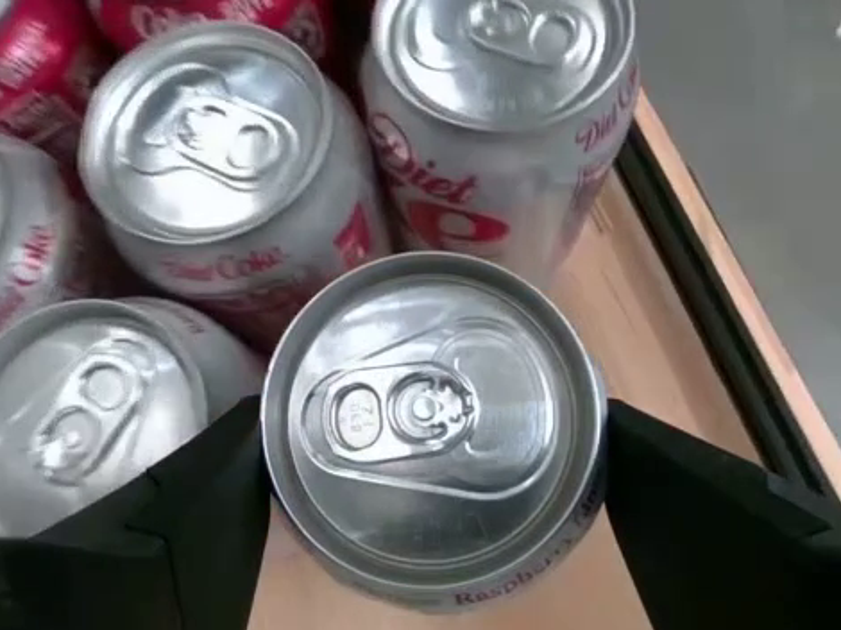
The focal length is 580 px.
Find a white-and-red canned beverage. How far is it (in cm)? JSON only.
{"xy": [500, 79], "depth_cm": 11.8}
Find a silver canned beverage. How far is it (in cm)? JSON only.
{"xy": [437, 392], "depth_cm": 9.7}
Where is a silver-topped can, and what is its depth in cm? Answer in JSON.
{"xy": [110, 376], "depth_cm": 11.1}
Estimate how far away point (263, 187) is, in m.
0.118
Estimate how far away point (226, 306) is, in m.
0.131
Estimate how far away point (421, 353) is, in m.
0.099
